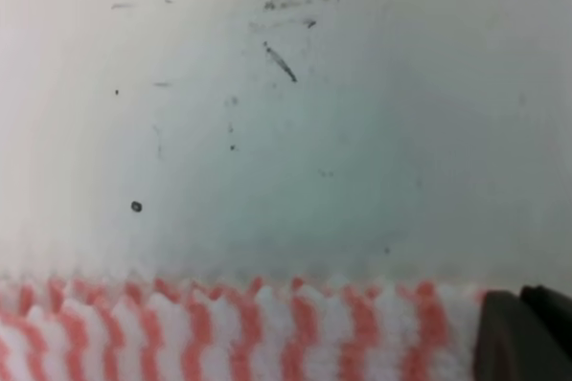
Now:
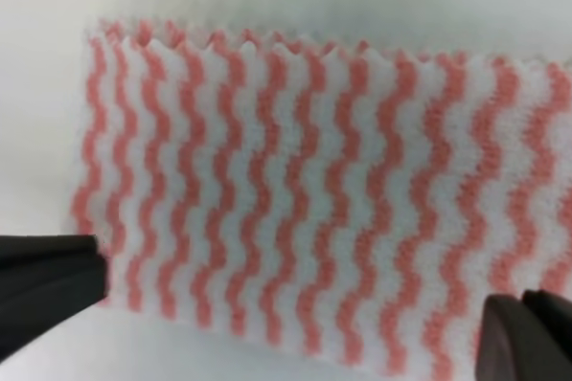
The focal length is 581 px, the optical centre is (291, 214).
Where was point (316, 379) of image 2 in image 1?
out of view
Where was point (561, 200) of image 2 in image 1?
out of view
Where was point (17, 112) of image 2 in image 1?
out of view
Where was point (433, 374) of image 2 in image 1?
out of view
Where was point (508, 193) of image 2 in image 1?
out of view
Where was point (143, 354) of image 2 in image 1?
out of view
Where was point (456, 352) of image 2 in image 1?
out of view
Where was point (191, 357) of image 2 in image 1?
out of view
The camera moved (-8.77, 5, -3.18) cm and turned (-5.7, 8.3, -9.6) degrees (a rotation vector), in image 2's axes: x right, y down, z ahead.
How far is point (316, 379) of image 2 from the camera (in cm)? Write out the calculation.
In image 1: out of view, so can't triangulate
Depth by eye ≈ 20.8 cm
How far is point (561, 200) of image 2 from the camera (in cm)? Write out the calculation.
In image 1: out of view, so can't triangulate
Depth by eye ≈ 18.0 cm
